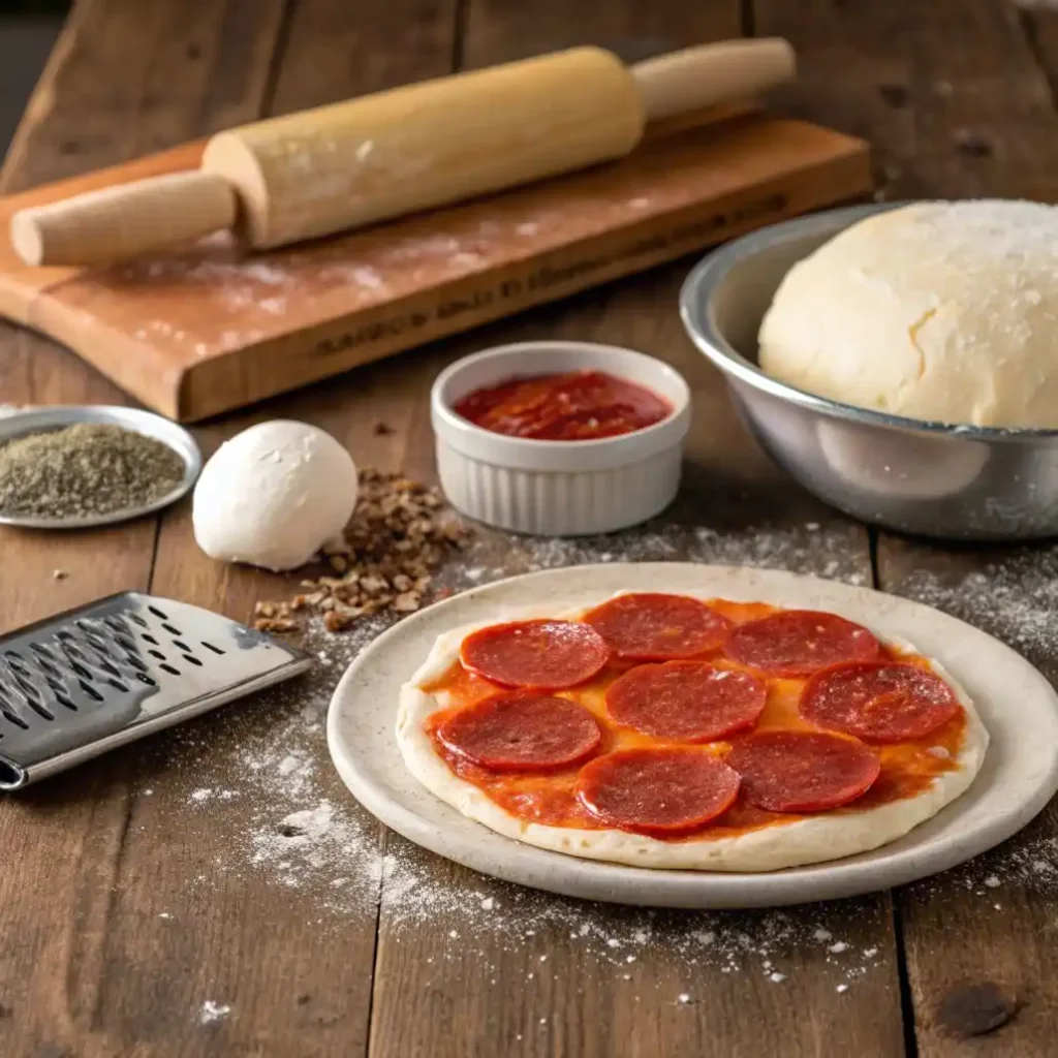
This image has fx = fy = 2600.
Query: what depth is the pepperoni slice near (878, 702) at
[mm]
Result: 872 mm
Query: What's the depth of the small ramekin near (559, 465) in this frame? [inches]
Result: 39.5 in
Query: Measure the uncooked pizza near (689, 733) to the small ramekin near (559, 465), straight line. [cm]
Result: 17.7 cm
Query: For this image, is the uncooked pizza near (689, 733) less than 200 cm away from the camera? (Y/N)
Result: Y
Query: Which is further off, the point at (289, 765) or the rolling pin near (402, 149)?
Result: The rolling pin near (402, 149)
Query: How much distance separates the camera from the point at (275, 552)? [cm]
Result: 97.9 cm
